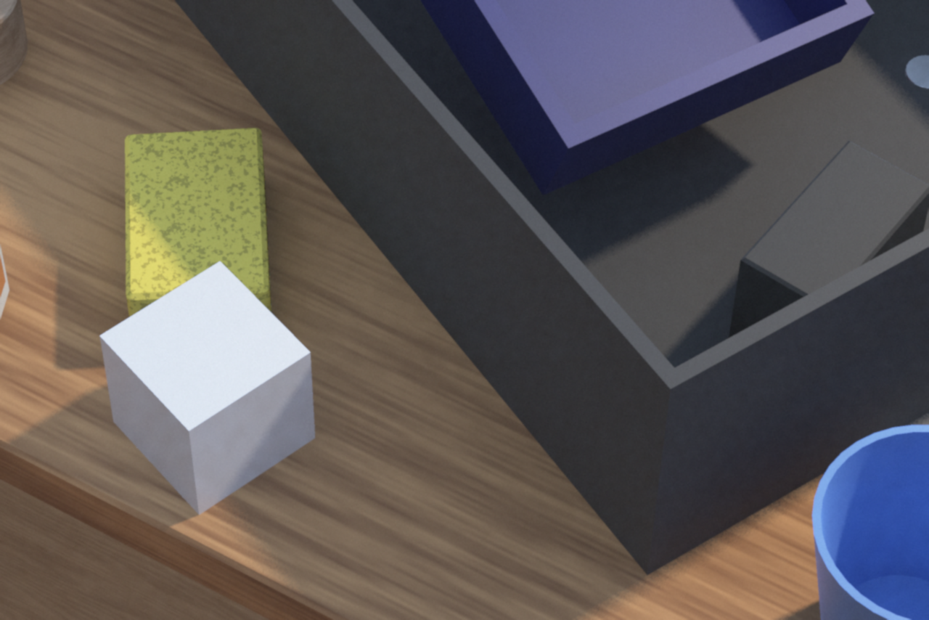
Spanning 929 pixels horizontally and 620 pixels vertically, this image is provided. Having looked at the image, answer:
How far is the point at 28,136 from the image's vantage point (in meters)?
1.144

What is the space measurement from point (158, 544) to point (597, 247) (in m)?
0.219

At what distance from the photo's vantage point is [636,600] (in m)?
1.008

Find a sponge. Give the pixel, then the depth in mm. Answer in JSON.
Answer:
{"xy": [194, 211], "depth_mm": 1077}

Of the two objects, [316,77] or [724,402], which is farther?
[316,77]

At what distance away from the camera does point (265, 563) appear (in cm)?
101.6

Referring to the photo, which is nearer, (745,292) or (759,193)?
(745,292)

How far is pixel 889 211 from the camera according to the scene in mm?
1040

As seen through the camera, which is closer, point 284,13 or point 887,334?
point 887,334

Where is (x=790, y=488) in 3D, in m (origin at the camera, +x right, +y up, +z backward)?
(0.125, -0.068, -1.035)

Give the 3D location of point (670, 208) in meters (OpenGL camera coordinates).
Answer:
(0.086, 0.042, -1.119)

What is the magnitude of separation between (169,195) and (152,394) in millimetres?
115

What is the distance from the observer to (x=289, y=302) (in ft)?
3.582

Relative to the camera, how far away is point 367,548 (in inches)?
40.19

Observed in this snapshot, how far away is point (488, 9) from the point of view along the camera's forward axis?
3.370 ft

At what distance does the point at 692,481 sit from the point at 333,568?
141mm

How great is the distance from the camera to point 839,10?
1.063m

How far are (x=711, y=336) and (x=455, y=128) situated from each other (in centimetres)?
15.6
